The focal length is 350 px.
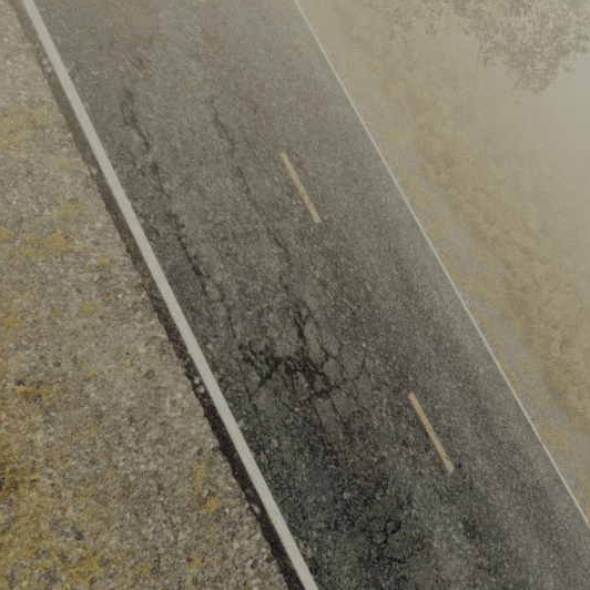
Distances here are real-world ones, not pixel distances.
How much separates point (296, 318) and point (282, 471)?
2.59 m

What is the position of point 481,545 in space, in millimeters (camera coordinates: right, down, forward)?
(3672, 4929, 6814)

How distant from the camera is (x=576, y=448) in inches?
405

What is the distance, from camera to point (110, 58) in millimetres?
6640

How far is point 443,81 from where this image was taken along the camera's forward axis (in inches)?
548

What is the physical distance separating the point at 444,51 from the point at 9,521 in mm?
19740

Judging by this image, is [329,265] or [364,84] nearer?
[329,265]

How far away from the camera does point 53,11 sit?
643 centimetres

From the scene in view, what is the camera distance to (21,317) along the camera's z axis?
4650 millimetres

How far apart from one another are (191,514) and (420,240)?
8.24 metres

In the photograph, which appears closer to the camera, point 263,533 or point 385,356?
point 263,533

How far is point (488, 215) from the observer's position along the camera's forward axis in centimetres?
1231

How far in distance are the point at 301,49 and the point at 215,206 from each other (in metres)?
6.30

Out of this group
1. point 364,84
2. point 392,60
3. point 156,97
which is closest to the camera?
point 156,97

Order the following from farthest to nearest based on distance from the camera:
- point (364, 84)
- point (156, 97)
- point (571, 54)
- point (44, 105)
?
point (571, 54) > point (364, 84) > point (156, 97) > point (44, 105)

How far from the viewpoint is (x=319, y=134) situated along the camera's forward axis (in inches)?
352

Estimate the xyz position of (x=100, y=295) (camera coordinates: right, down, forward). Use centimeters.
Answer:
(-289, 2, 524)

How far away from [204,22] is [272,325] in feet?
23.3

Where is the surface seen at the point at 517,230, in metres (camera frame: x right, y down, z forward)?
(8.38, -2.42, 13.59)

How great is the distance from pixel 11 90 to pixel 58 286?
3386mm

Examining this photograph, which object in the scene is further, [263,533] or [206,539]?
[263,533]

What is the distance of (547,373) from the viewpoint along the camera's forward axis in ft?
35.8

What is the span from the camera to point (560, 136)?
64.4 feet
